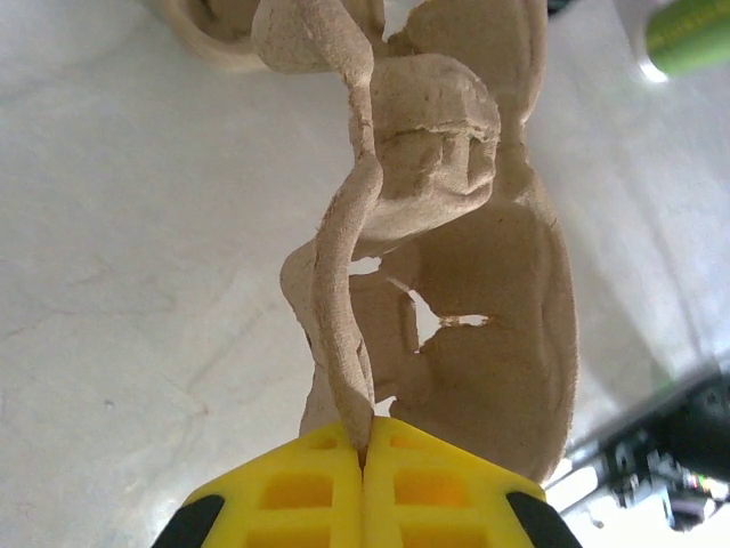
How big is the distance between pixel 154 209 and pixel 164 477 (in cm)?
16.2

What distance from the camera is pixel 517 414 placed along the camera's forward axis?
0.462ft

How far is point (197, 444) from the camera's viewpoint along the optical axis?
0.276m

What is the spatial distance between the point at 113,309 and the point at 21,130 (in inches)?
4.27

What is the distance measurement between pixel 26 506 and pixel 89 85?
0.775 feet

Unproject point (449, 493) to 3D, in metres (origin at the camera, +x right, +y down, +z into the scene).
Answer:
(0.014, 0.035, 0.070)

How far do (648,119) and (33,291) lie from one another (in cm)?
54.3

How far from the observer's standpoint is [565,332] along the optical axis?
0.458ft

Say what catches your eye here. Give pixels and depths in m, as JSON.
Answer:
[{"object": "coffee", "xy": [687, 34], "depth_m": 0.398}, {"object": "carrier", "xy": [491, 321], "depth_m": 0.147}]

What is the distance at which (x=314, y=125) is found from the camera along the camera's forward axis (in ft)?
1.011

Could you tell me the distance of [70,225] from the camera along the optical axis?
250mm

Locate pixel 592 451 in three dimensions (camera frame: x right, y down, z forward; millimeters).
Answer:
(219, 164, 415)

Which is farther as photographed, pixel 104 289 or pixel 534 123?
pixel 534 123

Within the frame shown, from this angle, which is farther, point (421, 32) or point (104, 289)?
point (104, 289)

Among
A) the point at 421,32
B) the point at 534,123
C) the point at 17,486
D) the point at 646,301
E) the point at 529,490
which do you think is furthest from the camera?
the point at 646,301

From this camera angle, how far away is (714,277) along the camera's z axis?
1.620ft

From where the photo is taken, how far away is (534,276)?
139 mm

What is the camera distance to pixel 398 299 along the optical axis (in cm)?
15.0
